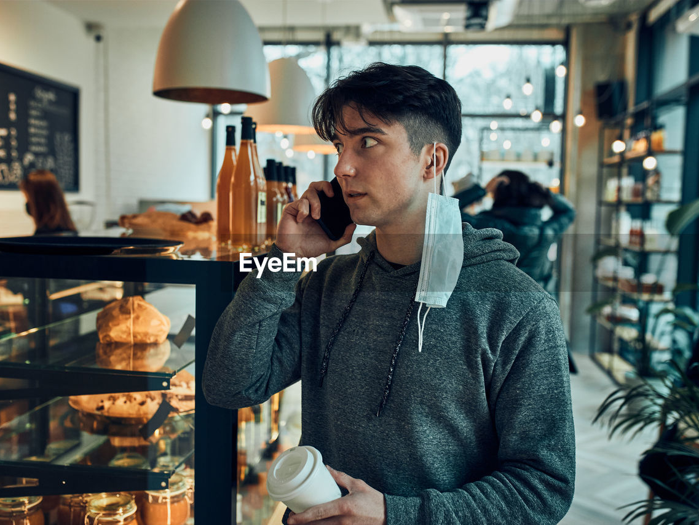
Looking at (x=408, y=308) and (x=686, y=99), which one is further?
(x=686, y=99)

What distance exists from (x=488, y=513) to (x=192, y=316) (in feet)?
1.94

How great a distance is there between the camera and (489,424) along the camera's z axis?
965 mm

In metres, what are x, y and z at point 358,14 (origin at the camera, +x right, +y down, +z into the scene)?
(0.08, -2.24, 5.42)

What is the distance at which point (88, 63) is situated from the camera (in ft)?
18.1

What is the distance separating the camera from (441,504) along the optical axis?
2.88 ft

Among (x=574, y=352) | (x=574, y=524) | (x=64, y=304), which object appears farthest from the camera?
(x=574, y=352)

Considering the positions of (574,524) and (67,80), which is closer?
(574,524)

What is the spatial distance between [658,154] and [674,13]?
1171 mm

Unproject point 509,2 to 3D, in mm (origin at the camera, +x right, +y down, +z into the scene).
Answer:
(992, -1615, 3737)

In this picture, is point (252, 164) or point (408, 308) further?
point (252, 164)

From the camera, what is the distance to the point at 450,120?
997 mm

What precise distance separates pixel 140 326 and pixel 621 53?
6.37m

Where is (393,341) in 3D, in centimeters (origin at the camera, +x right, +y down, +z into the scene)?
(7, 13, 100)

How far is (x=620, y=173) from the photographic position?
17.8 ft

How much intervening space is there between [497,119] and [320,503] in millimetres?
6253

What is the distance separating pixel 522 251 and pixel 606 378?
4825 millimetres

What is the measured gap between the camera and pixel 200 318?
1050 mm

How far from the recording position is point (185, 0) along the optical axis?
70.9 inches

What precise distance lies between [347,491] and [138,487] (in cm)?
47

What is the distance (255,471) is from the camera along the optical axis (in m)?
1.30

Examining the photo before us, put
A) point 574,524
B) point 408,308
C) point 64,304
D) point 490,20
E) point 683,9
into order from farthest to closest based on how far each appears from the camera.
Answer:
1. point 683,9
2. point 490,20
3. point 574,524
4. point 64,304
5. point 408,308

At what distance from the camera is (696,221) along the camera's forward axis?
4485mm
